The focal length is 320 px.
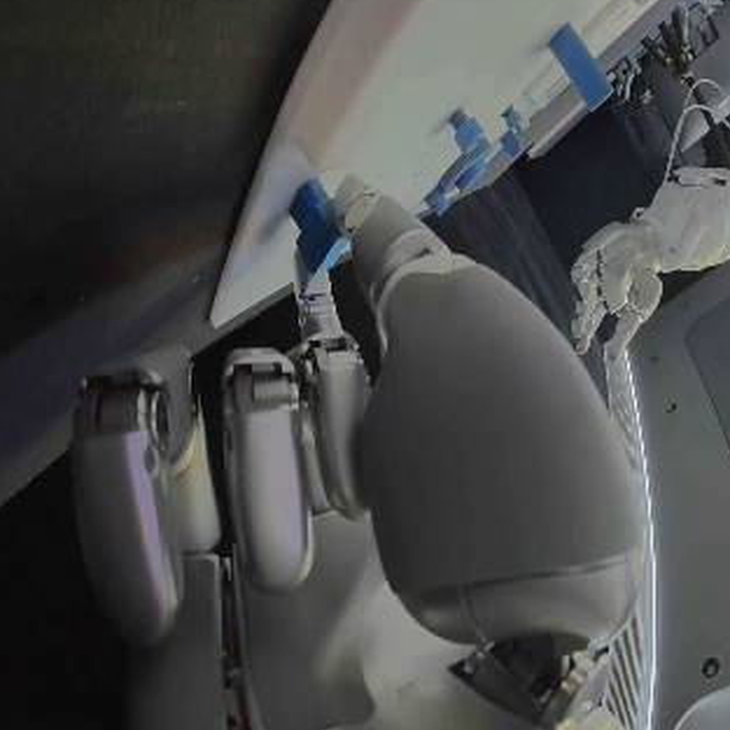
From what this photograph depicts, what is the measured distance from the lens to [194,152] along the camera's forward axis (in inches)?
2.69

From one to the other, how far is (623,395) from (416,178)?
269.5 cm

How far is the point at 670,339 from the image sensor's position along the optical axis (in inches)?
69.75

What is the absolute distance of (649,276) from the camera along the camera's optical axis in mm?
274

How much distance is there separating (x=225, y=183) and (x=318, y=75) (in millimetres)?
41

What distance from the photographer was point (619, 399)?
2.012m

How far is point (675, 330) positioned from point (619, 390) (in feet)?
2.093

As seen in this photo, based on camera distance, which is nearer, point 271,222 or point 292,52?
point 292,52

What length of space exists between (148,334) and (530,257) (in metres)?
2.011

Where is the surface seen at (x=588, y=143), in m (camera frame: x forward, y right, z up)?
(1.740, 1.676, 1.303)

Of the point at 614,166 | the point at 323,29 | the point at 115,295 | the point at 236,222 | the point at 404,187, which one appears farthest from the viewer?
the point at 614,166

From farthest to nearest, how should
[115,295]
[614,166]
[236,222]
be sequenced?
[614,166]
[236,222]
[115,295]

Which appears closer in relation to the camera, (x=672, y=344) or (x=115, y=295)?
(x=115, y=295)

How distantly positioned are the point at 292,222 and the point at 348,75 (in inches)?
3.25

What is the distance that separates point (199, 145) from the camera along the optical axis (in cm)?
6.8

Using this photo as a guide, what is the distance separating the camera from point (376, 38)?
5.7 cm

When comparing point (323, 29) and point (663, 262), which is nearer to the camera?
point (323, 29)

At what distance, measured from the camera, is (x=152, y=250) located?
0.085 m

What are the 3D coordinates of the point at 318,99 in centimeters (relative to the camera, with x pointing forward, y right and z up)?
(7.2, -1.4, 5.6)

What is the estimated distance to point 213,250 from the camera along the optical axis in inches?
4.49

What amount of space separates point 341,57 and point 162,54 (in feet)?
0.139

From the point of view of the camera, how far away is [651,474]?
1.368 m

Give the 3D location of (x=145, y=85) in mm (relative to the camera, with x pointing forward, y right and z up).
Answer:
(43, -44, 42)
